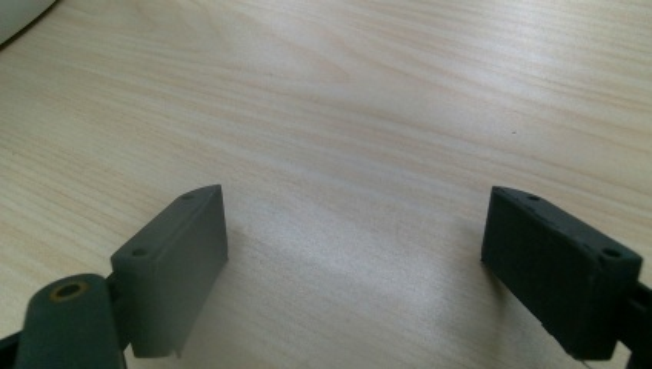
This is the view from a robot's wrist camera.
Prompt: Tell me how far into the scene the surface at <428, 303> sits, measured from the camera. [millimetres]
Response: 98 mm

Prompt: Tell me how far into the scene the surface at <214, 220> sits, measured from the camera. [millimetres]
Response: 83 mm

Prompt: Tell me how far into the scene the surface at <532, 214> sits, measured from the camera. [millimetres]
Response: 73 mm

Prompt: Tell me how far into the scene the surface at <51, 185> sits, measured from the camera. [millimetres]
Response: 115 mm

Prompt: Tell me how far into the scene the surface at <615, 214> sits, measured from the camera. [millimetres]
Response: 112 mm

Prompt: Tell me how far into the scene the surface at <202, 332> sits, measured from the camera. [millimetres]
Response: 93 mm

